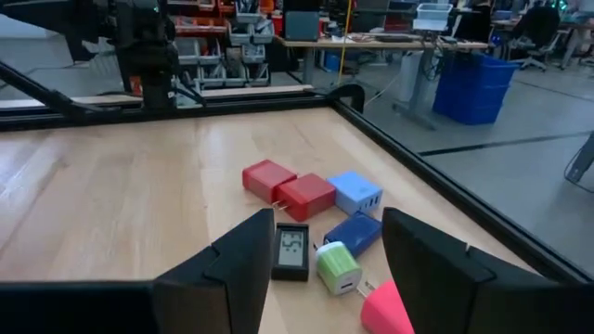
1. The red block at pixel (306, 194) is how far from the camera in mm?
343 millimeters
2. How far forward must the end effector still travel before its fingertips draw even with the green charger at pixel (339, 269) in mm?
110 millimeters
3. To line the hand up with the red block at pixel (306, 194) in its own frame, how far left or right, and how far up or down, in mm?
Left: 2 millimeters; down: 92 millimeters
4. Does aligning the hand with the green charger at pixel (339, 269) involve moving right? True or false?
True
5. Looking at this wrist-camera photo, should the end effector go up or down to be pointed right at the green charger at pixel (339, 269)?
Down
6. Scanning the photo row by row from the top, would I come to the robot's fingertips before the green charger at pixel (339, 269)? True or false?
True
